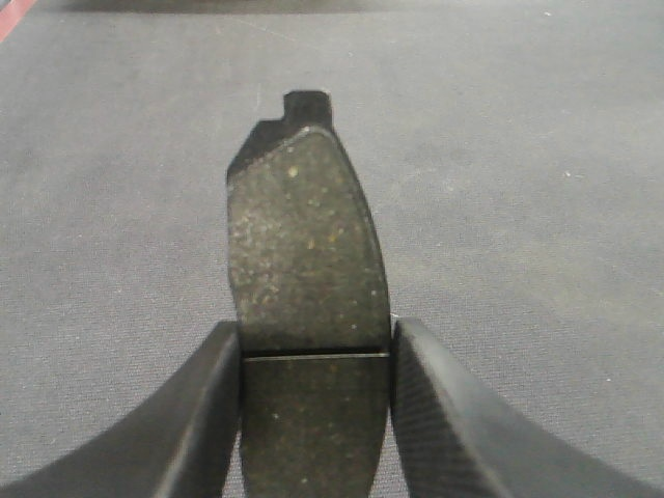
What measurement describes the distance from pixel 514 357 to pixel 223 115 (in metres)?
0.382

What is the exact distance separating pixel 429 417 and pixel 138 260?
356 millimetres

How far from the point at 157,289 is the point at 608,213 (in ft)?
1.261

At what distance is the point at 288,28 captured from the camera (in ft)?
2.398

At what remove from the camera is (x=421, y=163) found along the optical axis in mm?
499

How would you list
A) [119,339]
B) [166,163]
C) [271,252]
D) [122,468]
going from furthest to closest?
1. [166,163]
2. [119,339]
3. [271,252]
4. [122,468]

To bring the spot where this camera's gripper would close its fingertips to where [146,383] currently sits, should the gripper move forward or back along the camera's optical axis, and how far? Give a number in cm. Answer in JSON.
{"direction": "forward", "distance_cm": 21.1}

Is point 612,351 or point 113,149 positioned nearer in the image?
point 612,351

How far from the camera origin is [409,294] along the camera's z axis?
383 millimetres

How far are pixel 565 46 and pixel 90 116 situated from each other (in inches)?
24.08

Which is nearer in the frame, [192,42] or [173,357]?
[173,357]

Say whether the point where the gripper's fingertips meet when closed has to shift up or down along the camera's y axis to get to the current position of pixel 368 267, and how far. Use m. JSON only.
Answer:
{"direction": "up", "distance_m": 0.021}

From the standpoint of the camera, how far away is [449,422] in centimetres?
7.7

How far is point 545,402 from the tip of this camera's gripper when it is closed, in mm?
260

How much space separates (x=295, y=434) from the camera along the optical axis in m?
0.120

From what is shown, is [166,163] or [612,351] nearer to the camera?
[612,351]

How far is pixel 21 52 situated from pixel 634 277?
736 millimetres

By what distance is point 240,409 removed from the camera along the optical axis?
0.376ft

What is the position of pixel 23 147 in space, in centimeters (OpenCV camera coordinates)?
(-29.4, -8.0, 51.6)

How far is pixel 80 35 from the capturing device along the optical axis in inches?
27.74

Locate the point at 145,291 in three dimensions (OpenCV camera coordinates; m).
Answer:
(-0.129, 0.048, 0.385)

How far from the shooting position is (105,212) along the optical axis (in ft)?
1.467

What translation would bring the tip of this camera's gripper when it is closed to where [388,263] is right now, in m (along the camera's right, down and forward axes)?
(0.056, -0.002, 0.284)

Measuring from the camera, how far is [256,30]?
2.376ft

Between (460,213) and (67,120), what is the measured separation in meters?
0.417

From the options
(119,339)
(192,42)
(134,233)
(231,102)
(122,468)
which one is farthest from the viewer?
(192,42)

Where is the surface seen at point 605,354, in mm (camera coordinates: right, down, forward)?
(195, 86, 347)
